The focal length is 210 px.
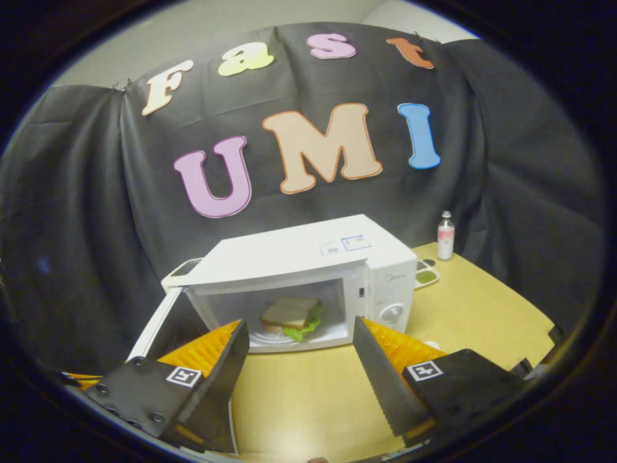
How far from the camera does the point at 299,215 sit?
0.720 metres

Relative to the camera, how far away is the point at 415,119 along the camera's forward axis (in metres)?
0.591

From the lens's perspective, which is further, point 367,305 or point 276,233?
point 276,233

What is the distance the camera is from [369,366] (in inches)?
3.64

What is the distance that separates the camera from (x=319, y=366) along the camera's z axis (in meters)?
0.348

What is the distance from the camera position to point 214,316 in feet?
1.180

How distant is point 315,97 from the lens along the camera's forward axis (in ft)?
1.857

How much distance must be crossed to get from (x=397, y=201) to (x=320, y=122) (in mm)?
422

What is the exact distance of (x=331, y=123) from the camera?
602 millimetres

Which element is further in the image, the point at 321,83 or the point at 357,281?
the point at 321,83

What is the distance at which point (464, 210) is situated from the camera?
2.370 feet

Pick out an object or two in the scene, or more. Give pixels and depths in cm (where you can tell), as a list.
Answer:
- small bottle [445, 236]: 59.4 cm
- wooden table [463, 308]
- white microwave [296, 258]: 36.4 cm

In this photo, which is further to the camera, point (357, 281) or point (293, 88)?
point (293, 88)

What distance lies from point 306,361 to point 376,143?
30.00 inches

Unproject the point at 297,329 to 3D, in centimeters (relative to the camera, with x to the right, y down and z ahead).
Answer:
(-2.1, 23.7, 39.4)

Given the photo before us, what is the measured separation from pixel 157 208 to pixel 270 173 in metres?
0.458

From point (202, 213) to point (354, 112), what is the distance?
679 millimetres

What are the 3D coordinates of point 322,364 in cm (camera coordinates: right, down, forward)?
(3.5, 32.1, 35.3)
